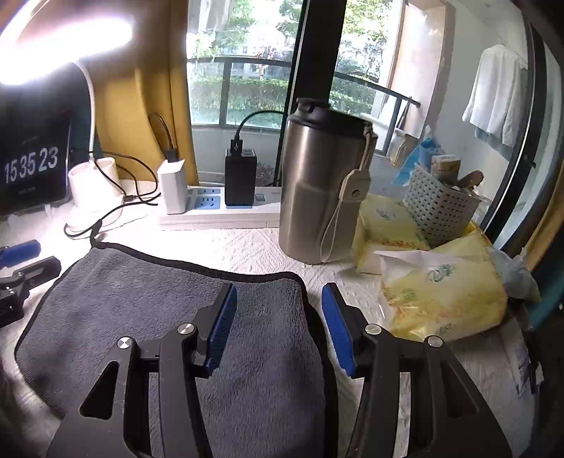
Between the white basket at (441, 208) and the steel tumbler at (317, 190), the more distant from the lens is the white basket.
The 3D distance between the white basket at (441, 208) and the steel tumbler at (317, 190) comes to 189mm.
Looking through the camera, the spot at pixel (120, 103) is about 200mm away.
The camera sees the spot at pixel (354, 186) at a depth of 175mm.
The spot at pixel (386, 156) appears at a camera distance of 1784mm.
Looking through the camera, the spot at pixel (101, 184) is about 242mm away.
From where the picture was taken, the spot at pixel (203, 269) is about 204mm away.
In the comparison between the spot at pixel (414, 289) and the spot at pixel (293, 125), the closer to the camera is the spot at pixel (414, 289).
